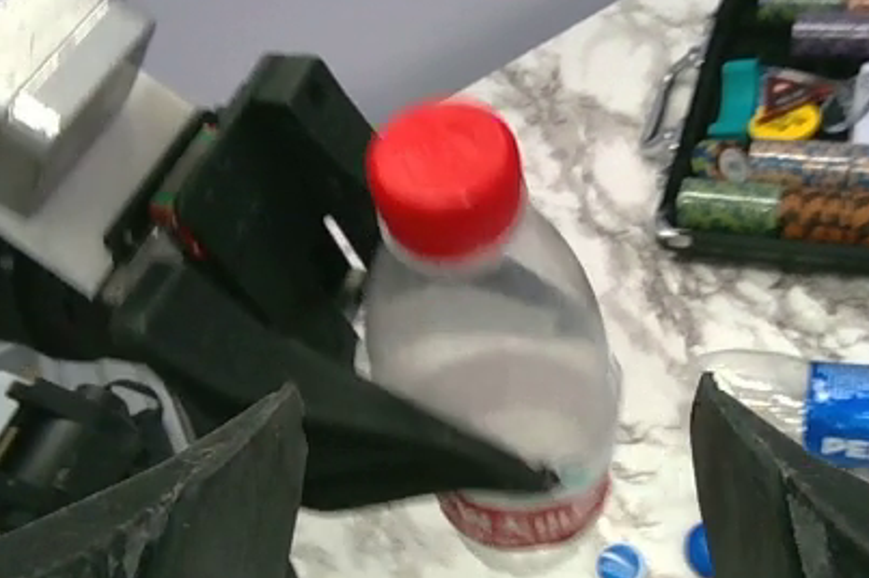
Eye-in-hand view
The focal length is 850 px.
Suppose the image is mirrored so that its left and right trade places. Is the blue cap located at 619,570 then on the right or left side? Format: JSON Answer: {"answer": "left"}
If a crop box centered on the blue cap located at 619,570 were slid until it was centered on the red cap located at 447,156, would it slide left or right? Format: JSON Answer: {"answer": "left"}
